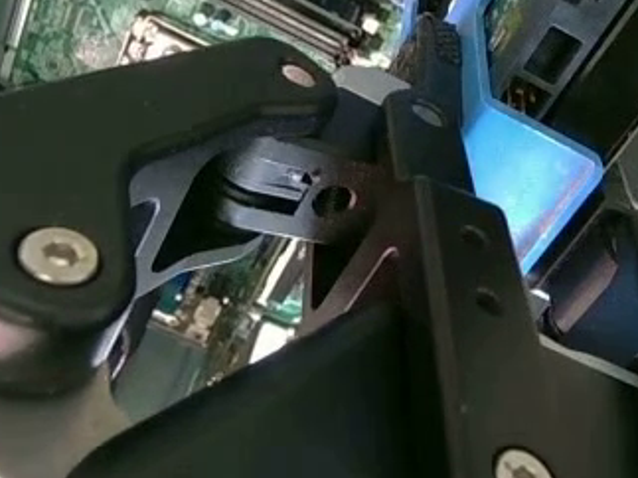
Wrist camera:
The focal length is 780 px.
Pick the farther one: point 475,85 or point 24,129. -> point 475,85
